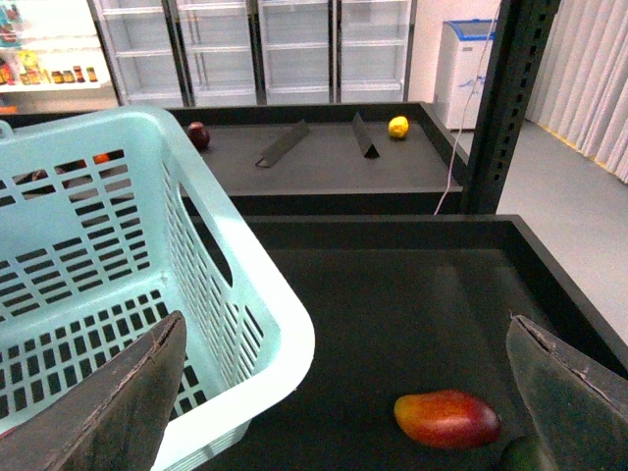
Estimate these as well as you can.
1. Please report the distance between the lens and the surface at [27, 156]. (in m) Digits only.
0.314
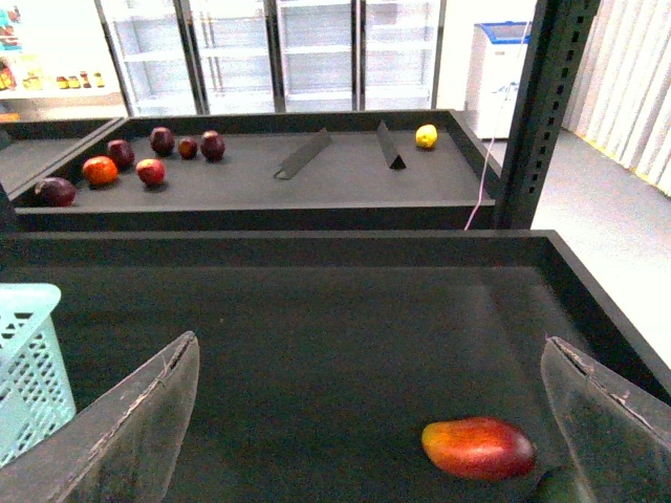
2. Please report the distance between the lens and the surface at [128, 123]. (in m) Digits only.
1.525
